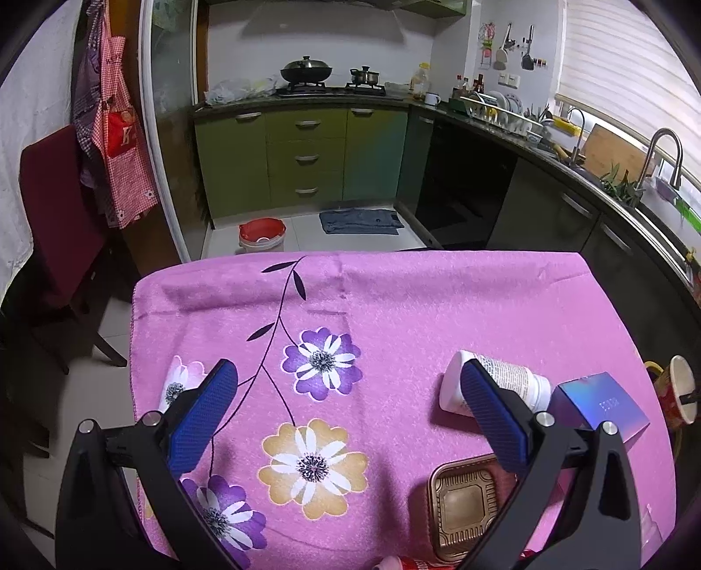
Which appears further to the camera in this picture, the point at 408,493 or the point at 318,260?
the point at 318,260

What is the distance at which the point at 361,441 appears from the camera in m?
0.170

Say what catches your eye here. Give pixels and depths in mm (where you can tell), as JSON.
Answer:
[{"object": "printed label", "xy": [504, 377], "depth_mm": 161}, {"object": "shiny blue-purple cardboard box", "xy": [600, 404]}]

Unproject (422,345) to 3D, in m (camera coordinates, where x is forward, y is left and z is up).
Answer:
(0.230, -0.066, -0.051)

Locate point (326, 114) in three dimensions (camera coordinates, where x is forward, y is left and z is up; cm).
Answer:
(130.6, 12.3, 98.6)

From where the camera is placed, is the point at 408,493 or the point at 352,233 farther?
the point at 352,233

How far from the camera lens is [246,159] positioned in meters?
1.359

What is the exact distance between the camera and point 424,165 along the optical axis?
143.7cm

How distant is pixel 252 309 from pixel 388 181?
1.708 metres

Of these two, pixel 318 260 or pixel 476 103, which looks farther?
pixel 476 103

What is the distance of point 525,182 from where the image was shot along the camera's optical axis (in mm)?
806

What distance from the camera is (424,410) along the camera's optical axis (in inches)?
7.39

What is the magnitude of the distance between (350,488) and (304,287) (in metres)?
0.178

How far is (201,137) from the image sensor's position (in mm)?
1172

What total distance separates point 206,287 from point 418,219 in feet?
5.189

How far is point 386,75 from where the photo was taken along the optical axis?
5.281ft

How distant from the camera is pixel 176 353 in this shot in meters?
0.205

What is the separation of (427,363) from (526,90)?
1.779m
